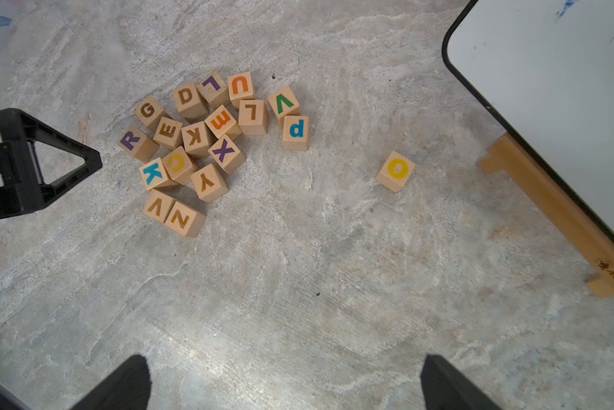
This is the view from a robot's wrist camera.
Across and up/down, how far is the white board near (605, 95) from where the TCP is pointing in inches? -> 9.6 to the right; 2.4 up
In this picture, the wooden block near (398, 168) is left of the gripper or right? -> right
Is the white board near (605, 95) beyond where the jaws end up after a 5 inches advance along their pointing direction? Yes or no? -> Yes
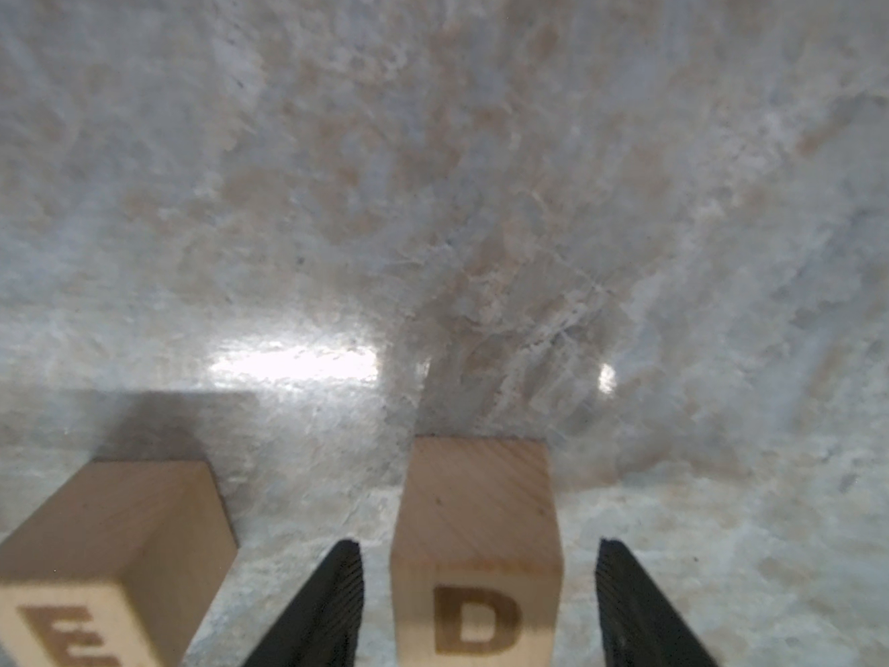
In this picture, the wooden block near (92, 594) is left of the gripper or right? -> left
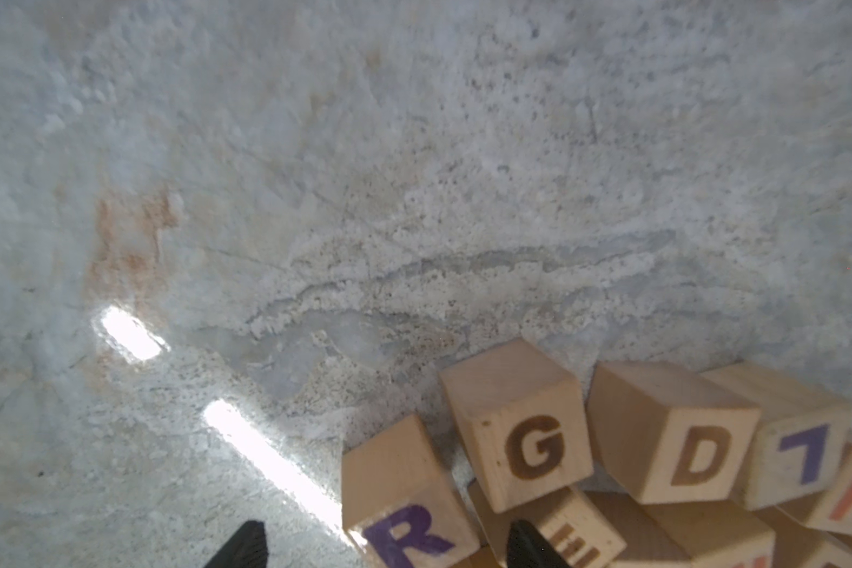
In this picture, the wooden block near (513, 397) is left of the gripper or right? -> right
